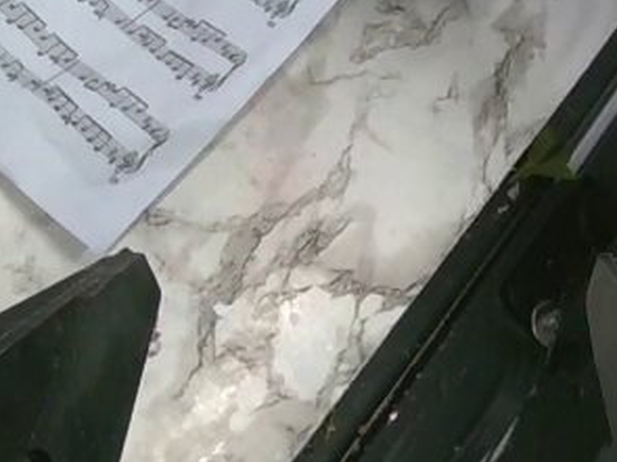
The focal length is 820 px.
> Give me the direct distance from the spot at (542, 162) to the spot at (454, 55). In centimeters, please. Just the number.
9
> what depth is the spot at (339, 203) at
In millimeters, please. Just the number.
432
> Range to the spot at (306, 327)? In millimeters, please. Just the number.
408
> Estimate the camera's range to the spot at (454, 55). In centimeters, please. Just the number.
49
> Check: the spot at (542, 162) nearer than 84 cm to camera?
Yes.
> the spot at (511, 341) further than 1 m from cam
No.
